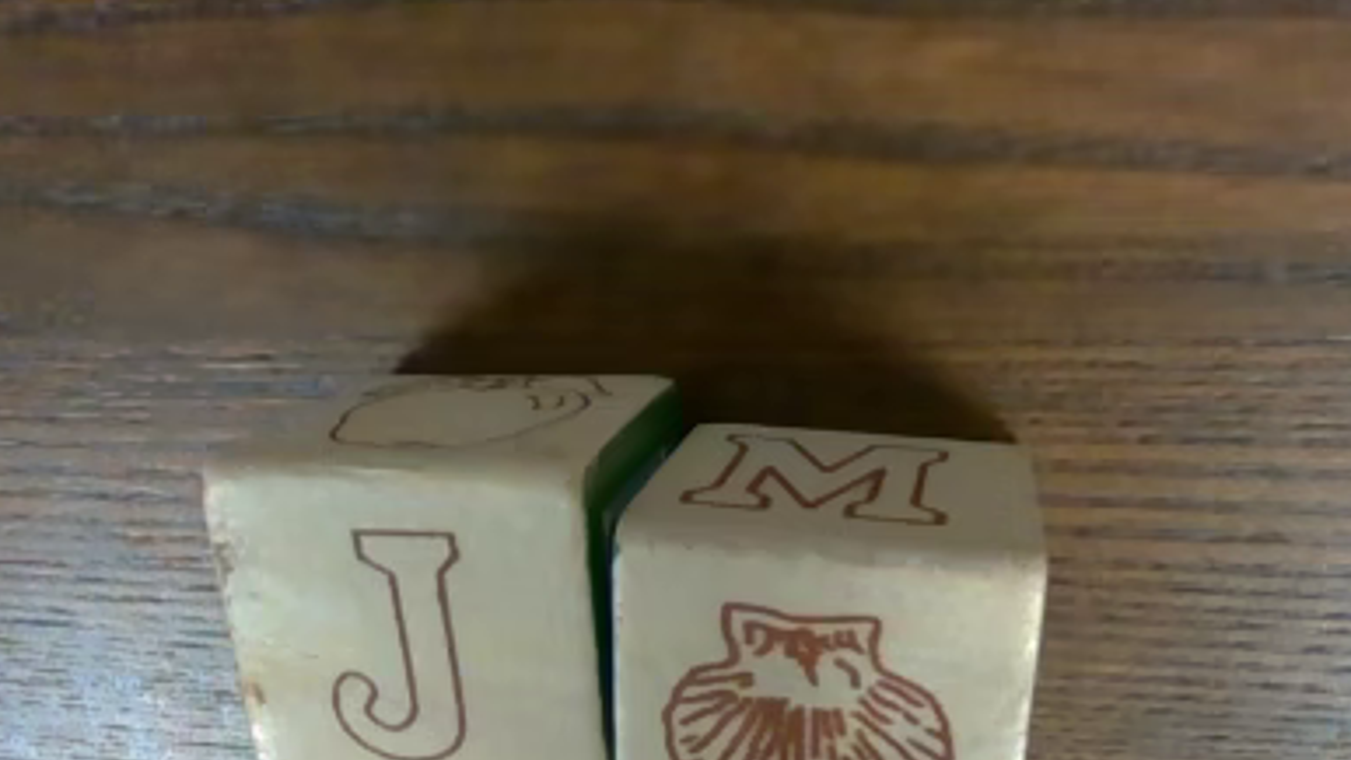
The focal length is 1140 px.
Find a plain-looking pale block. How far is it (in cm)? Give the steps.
Pixel: (831, 555)
Opposite edges: (618, 643), (1029, 680)
Apparent size = sqrt((1029 - 618)**2 + (680 - 643)**2) = 413 px
Real size ~ 2.9 cm
Distance from the camera = focal length * real size / apparent size = 1140 * 2.9 / 413 = 8.0 cm
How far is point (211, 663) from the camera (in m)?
0.127
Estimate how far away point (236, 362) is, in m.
0.115
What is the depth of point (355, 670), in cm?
8.7
